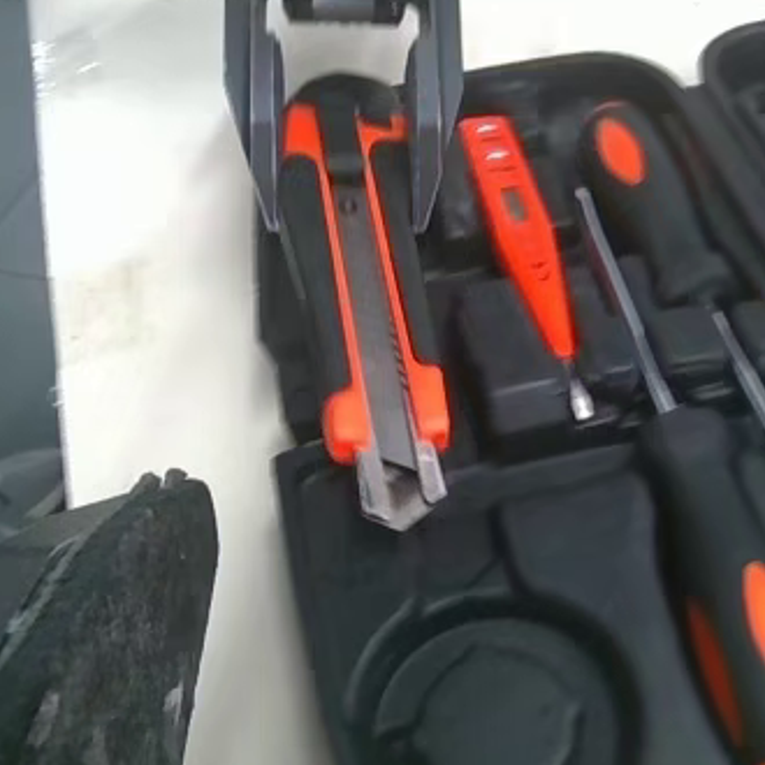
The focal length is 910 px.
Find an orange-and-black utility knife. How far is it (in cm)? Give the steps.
Pixel: (341, 177)
Edges: (309, 317), (425, 299)
Apparent size = √((425 − 309)² + (317 − 299)²) = 117 px
Actual size ≈ 3.0 cm
Depth = focal length × actual size / apparent size = 910 × 3.0 / 117 = 23.3 cm
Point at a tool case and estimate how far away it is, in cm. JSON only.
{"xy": [527, 736], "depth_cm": 18.5}
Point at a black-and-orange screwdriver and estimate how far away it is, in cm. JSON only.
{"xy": [754, 640], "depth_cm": 18.6}
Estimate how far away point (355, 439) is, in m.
0.207
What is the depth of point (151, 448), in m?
0.254
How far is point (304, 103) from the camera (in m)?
0.266
